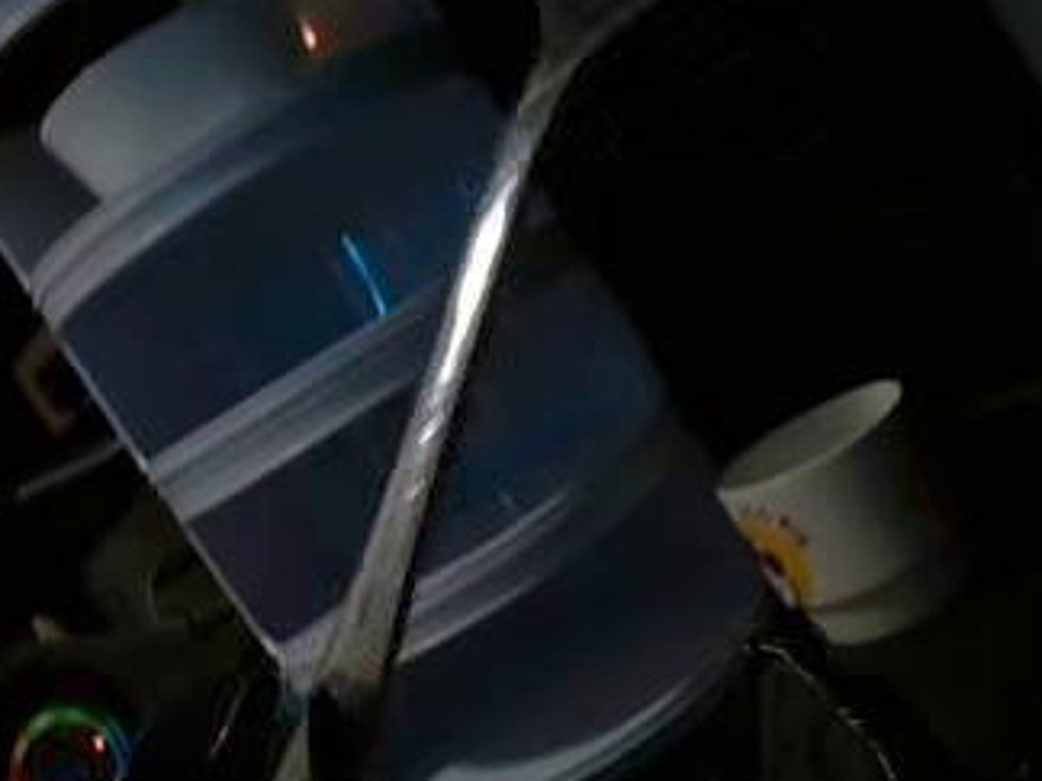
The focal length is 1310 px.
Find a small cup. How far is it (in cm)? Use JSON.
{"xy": [834, 496], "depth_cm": 49.3}
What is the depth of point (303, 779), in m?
0.095
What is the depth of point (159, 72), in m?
0.580
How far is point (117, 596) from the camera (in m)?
0.944
